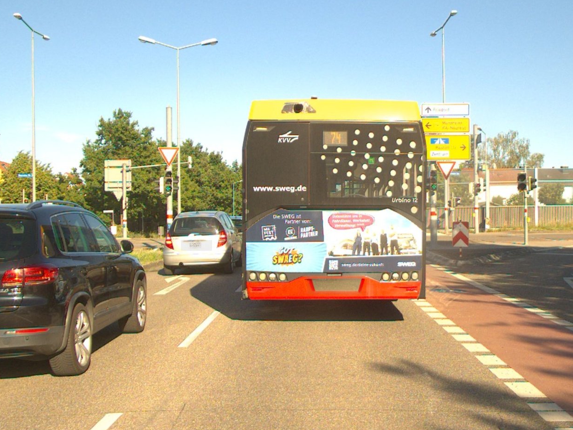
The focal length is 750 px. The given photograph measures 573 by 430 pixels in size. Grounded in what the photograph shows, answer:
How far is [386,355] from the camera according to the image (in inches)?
321

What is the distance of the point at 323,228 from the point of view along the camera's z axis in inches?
396

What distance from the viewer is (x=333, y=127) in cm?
996

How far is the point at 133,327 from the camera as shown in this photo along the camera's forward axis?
31.8 ft

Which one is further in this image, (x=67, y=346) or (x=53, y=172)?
(x=53, y=172)

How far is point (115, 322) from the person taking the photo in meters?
8.84

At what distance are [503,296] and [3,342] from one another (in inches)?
385

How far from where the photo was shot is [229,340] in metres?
9.20

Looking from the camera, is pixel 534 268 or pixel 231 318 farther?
pixel 534 268

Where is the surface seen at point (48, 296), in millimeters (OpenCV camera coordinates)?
(-2093, 688, 6805)

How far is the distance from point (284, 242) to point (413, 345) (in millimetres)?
2329

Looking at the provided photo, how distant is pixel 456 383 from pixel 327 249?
11.5 feet

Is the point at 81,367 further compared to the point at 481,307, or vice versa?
the point at 481,307

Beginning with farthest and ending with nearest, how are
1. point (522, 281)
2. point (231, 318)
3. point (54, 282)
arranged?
1. point (522, 281)
2. point (231, 318)
3. point (54, 282)

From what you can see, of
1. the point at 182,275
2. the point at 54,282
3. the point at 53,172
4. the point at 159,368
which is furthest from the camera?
the point at 53,172

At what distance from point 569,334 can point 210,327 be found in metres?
4.78

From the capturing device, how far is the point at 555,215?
208 feet

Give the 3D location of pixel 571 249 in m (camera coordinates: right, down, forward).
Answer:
(11.30, 1.28, 28.97)

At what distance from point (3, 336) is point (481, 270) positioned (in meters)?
15.6

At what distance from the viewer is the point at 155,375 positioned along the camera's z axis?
739cm

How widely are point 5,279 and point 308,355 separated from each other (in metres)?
3.24

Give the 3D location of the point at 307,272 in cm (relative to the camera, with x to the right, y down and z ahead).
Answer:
(28, 74, 1004)

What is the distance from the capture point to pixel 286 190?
33.1 feet
